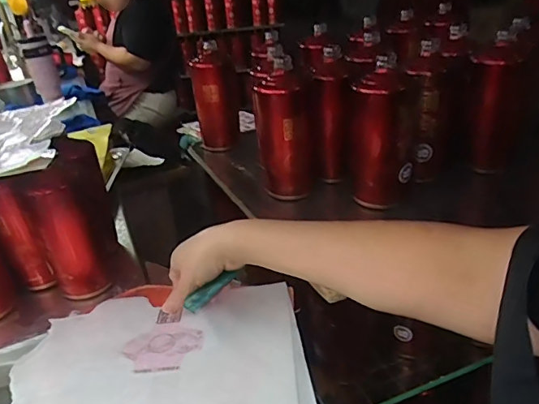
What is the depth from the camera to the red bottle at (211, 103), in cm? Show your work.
Opposite edges: (205, 41), (225, 151)
Actual size across the line of sight ≈ 22.4 cm
Size in the image = √((225 - 205)² + (151 - 41)²) = 112 px
Focal length ≈ 470 px
Depth = focal length × actual size / size in the image = 470 × 22.4 / 112 = 94.0 cm
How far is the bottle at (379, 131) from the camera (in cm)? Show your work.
Opposite edges: (379, 54), (379, 210)
Actual size across the line of sight ≈ 22.2 cm
Size in the image = 210 - 54 = 156 px
Depth = focal length × actual size / size in the image = 470 × 22.2 / 156 = 66.9 cm
